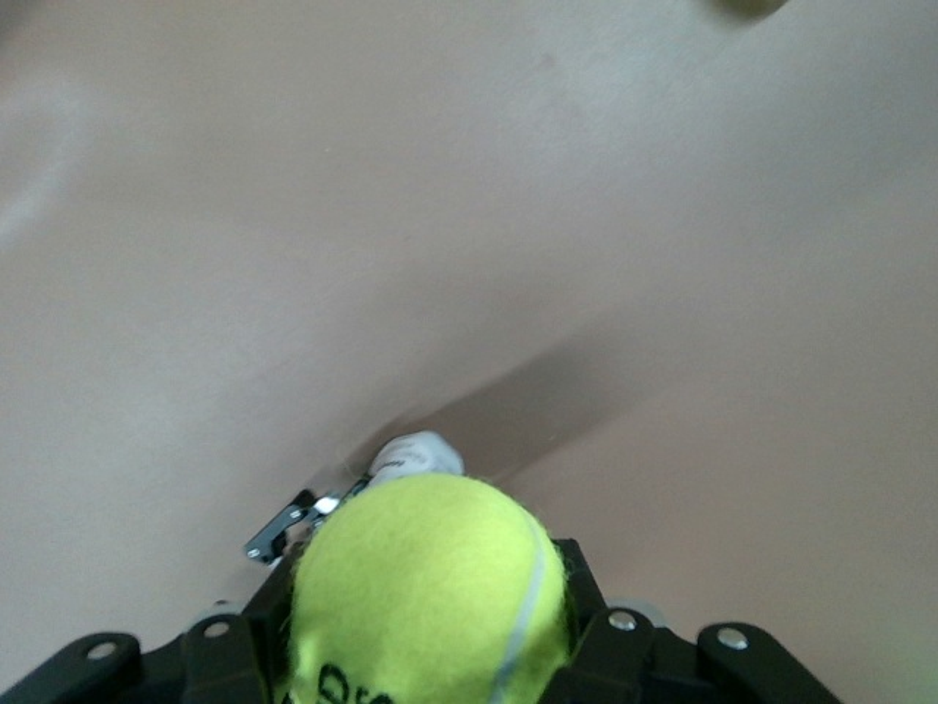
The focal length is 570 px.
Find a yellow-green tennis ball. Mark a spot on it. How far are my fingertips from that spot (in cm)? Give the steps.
Where the fingertips would meet: pixel (434, 560), depth ≈ 16.4 cm
Yellow-green tennis ball: pixel (428, 597), depth ≈ 11.3 cm
Forward = object depth - fingertip depth = 11.3 - 16.4 = -5.1 cm
Right of the fingertips ≈ 0.2 cm
Down from the fingertips ≈ -1.1 cm
Distance = sqrt(forward^2 + right^2 + down^2) = sqrt((-5.1)^2 + 0.2^2 + (-1.1)^2) = 5.2 cm
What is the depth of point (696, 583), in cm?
50.5
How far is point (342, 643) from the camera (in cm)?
11.3
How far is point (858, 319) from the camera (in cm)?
43.2
